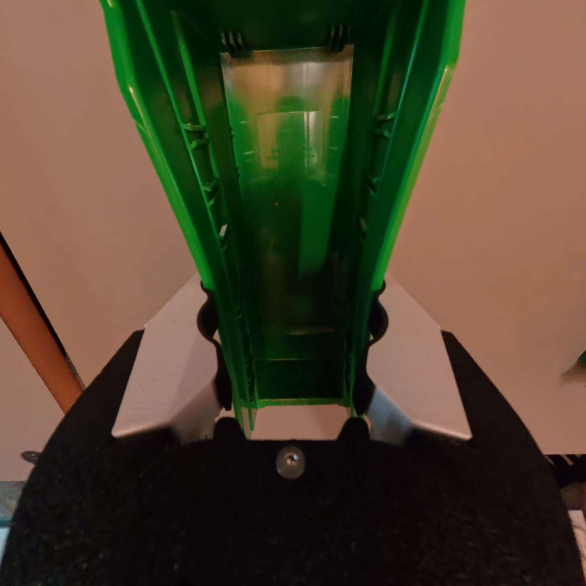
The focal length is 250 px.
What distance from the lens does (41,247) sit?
21.7 cm

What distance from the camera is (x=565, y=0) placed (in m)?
0.15

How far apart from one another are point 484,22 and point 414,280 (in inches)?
7.23

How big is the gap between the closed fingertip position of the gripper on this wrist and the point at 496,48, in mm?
200

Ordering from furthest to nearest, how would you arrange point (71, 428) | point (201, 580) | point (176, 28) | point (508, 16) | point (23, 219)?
point (23, 219) → point (508, 16) → point (176, 28) → point (71, 428) → point (201, 580)

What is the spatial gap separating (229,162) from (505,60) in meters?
0.20

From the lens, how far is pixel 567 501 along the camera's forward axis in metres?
0.58

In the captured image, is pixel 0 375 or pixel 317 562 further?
pixel 0 375

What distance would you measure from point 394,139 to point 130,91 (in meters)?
0.09

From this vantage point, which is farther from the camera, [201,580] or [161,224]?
[161,224]

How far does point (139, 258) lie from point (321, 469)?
24.0cm

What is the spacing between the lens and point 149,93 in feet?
0.26

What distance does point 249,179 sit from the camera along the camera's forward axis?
0.17m

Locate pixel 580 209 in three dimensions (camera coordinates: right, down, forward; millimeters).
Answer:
(254, -74, 218)

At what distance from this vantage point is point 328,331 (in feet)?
0.76

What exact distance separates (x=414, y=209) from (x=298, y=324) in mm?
143

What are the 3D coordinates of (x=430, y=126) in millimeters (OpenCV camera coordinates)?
(44, -53, 78)

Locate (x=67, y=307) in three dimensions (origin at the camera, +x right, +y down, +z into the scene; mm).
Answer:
(-227, 15, 248)

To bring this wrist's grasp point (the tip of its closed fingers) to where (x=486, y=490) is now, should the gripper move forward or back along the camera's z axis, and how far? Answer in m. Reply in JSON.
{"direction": "back", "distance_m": 0.103}

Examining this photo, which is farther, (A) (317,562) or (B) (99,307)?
(B) (99,307)

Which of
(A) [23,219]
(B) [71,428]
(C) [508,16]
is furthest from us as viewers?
(A) [23,219]

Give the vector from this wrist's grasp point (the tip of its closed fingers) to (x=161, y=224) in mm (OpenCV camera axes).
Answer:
(-113, -45, 59)

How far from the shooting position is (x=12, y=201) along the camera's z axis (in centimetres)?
19.8

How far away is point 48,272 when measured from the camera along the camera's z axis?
0.23 m

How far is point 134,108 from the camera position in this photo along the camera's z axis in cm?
7.6

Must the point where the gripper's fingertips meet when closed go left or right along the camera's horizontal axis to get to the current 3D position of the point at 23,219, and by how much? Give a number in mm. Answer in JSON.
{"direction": "left", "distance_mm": 226}

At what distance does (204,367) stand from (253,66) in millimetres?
165
